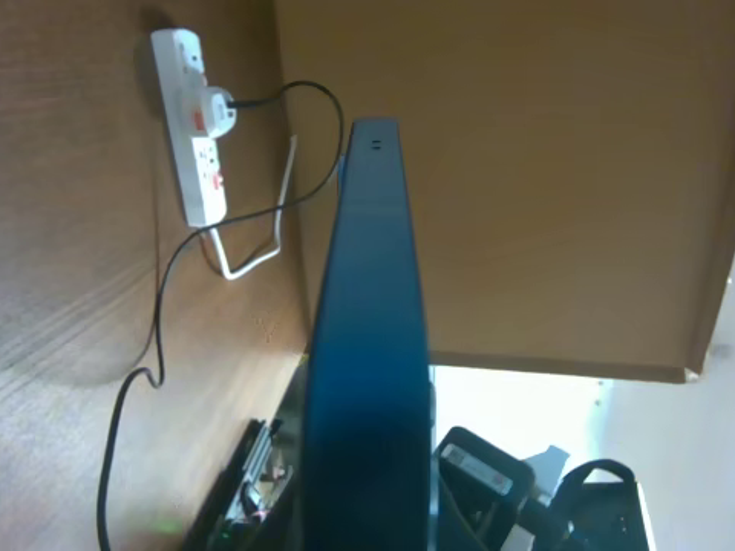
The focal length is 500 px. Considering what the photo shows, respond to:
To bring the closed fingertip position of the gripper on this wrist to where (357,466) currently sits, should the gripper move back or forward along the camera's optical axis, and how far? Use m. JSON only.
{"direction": "back", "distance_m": 0.029}

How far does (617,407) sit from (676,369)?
2.19 metres

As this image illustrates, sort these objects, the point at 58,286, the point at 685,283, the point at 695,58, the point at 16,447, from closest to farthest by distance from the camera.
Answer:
the point at 16,447
the point at 58,286
the point at 695,58
the point at 685,283

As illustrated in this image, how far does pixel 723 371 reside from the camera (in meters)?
2.65

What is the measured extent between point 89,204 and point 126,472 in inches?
9.79

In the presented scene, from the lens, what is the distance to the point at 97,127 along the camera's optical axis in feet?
1.39

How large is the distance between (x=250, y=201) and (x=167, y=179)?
8.78 inches

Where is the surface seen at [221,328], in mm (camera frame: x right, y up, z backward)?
(-192, -70, -658)

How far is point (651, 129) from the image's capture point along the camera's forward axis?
78.5 centimetres

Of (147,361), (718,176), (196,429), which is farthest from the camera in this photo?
(718,176)

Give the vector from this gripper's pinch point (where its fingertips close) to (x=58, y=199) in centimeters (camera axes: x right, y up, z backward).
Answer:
(-23.6, 9.2, -28.7)

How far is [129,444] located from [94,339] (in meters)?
0.12

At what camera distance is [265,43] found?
2.635 ft

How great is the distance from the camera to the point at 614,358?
96.2cm

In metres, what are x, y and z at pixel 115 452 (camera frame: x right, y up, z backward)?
(-0.228, -0.160, -0.452)

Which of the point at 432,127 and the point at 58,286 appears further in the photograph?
the point at 432,127

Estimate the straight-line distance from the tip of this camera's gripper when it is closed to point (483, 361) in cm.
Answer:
96.3

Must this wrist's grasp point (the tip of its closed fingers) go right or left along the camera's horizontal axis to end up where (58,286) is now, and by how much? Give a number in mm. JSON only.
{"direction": "left", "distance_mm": 237}

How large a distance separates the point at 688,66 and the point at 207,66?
2.305ft

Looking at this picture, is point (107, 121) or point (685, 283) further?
point (685, 283)

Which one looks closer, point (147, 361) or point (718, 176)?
point (147, 361)

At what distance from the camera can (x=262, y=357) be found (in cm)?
81.0

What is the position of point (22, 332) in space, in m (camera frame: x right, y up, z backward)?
(-0.241, -0.040, -0.350)

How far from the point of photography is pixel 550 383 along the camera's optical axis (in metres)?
2.87

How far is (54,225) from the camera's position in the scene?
379 millimetres

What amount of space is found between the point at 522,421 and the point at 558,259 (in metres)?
2.37

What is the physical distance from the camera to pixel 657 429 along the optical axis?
2855 millimetres
